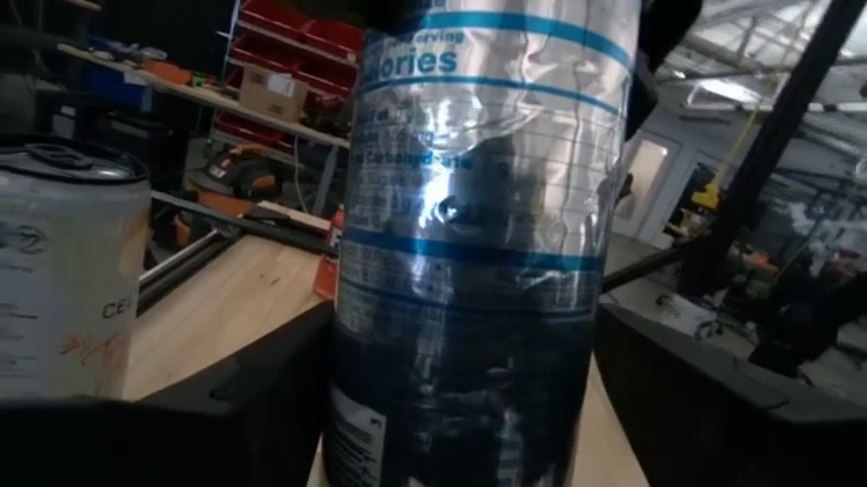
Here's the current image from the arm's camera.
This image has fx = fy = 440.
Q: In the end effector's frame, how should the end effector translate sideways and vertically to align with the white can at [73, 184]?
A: left: 14.0 centimetres and up: 2.3 centimetres
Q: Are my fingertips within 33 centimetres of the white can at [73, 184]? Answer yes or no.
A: yes
